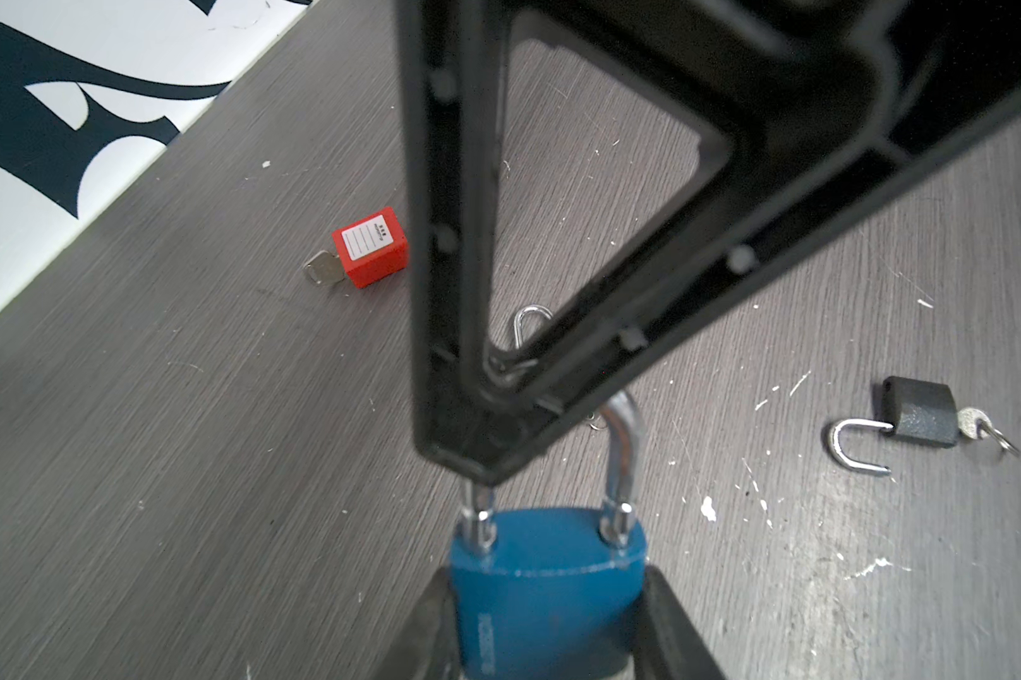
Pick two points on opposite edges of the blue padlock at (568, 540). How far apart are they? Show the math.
Physical span ≈ 3.7 cm
Endpoints: (452, 543), (645, 539)
Apparent span = sqrt((645 - 452)^2 + (543 - 539)^2) = 193 px
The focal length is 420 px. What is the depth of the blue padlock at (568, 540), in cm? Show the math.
Distance = focal length * physical span / apparent span = 420 * 3.7 / 193 = 8.1 cm
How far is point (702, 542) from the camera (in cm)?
21.7
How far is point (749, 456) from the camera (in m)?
0.234
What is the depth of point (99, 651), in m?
0.219
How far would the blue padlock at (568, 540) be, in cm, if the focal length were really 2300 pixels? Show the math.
Distance = focal length * physical span / apparent span = 2300 * 3.7 / 193 = 44.1 cm
